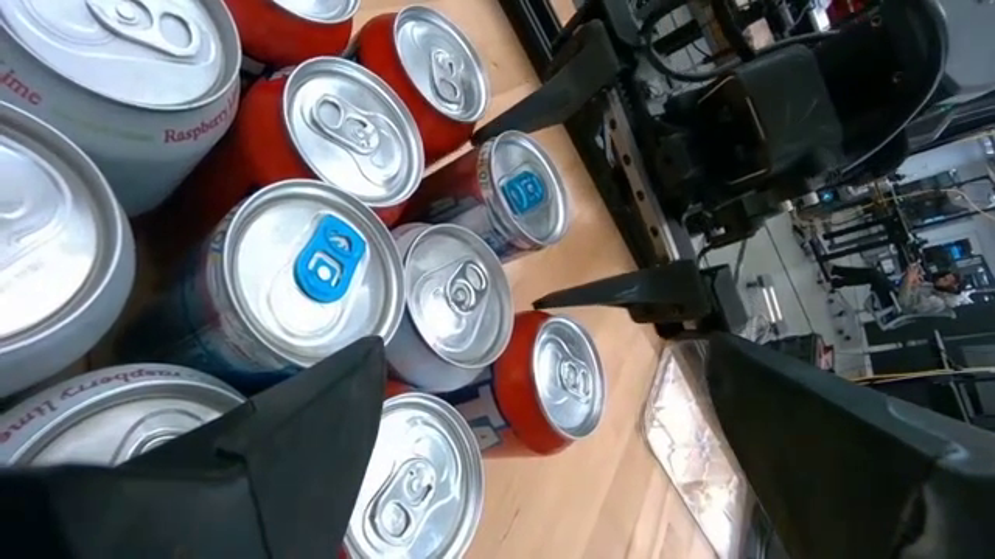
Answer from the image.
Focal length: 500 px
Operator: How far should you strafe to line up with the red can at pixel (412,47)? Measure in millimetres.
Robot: I'd say 43mm to the left.
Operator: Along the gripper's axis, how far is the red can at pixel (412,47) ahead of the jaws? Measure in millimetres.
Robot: Around 120mm to go.
